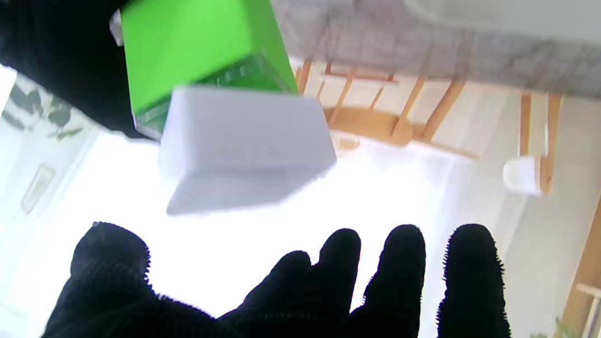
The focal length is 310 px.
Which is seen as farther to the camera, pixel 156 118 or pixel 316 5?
pixel 316 5

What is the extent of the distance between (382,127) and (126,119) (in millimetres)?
396

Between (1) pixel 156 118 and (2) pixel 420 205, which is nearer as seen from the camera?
(1) pixel 156 118

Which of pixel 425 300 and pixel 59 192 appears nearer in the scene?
pixel 425 300

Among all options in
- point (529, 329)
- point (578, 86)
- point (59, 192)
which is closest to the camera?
point (529, 329)

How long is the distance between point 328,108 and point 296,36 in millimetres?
131

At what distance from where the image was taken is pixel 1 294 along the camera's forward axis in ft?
2.495

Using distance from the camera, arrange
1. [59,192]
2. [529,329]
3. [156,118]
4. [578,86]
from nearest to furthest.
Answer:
1. [156,118]
2. [529,329]
3. [578,86]
4. [59,192]

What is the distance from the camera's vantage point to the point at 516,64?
36.9 cm

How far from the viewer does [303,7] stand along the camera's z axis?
0.406 metres

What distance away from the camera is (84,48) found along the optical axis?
145 millimetres

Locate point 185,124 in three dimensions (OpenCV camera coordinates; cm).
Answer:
(-3.8, -1.5, 10.4)

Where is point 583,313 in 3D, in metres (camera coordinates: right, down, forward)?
(0.291, 0.149, 0.307)

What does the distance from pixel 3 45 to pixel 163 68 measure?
96 millimetres

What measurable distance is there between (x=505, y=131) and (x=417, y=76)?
15.6 cm

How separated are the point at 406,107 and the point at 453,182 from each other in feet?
0.475

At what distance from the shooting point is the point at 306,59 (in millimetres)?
601

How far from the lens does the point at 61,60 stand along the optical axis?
14.4 centimetres

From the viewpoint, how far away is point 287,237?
19.22 inches

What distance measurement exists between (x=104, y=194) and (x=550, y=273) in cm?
85.5

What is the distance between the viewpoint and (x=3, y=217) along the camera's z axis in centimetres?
87.3

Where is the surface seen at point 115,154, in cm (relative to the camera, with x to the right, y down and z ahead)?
(-46.6, -3.6, 77.0)

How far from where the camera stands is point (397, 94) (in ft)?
1.668
